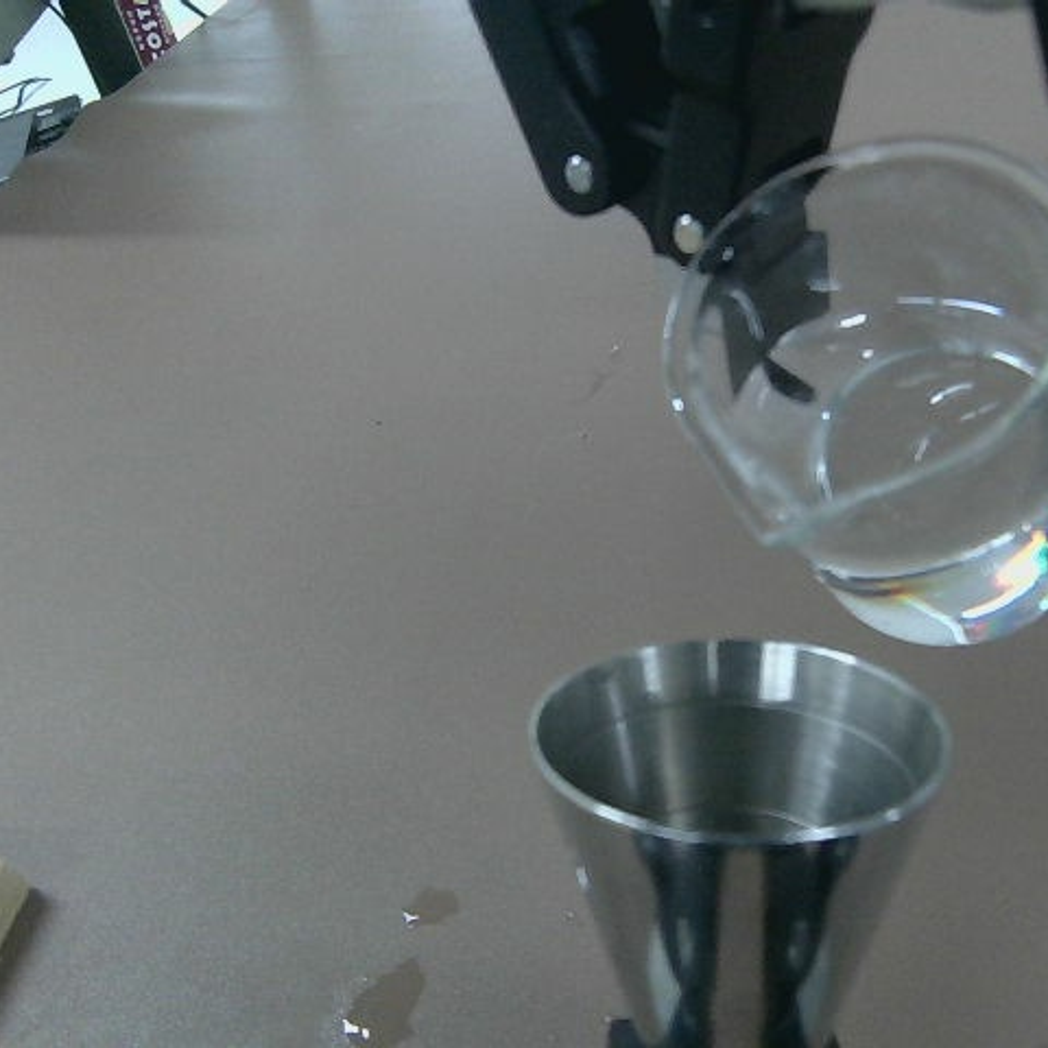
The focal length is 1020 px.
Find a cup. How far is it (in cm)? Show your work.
Location: (880, 326)
Opposite edges: (844, 603), (908, 140)
Apparent span = sqrt((908 - 844)^2 + (603 - 140)^2) = 467 px
Real span ≈ 6.0 cm
Distance = focal length * real span / apparent span = 1020 * 6.0 / 467 = 13.1 cm
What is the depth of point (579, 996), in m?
0.263
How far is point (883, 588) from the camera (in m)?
0.129
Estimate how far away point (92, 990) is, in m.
0.275
